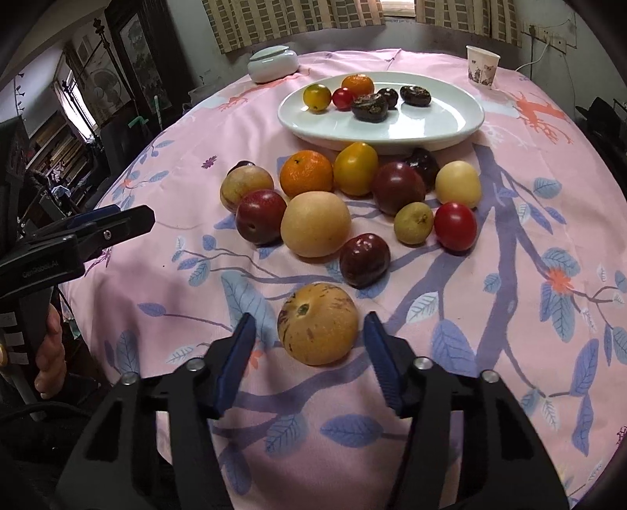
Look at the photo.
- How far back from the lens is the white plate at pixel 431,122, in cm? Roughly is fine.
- Somewhere near 23 centimeters.
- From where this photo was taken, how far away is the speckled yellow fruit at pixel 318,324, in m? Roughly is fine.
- Roughly 0.10 meters.
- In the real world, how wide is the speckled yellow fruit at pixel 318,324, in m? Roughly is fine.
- About 0.04 meters, judging by the image.
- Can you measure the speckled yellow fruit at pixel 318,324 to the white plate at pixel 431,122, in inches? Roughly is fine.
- Straight line: 10 inches.
